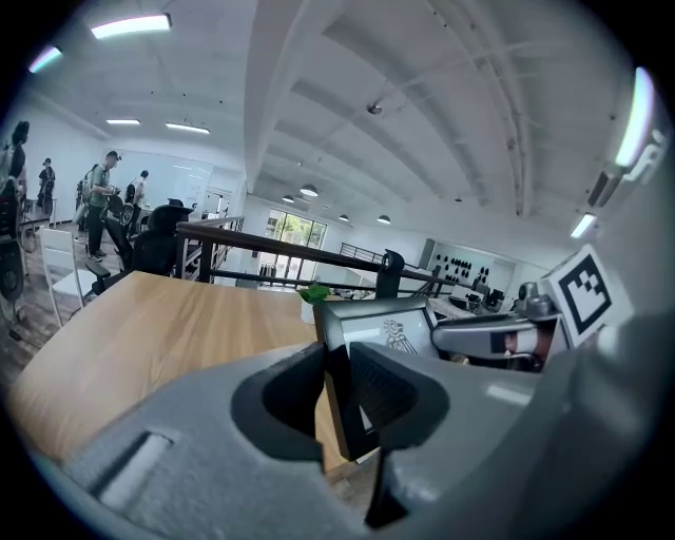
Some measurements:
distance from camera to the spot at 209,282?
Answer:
around 0.757 m
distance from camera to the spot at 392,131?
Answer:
around 2.788 m
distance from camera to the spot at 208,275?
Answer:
around 0.744 m
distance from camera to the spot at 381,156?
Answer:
around 3.830 m
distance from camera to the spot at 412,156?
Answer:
around 3.490 m
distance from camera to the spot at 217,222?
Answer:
around 1.465 m
